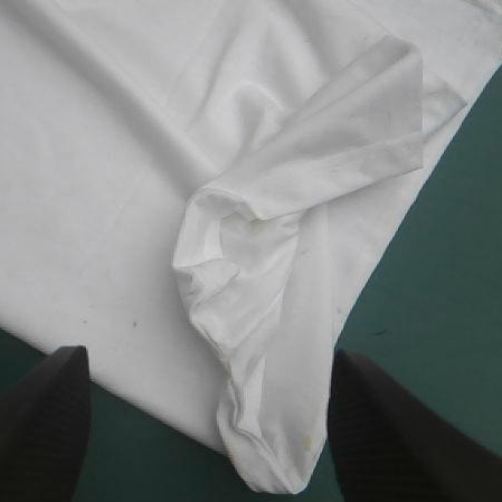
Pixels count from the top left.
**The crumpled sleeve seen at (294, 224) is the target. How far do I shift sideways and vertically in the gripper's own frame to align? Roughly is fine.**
right 5 cm, down 2 cm

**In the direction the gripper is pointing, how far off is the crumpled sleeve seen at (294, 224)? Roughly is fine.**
18 cm

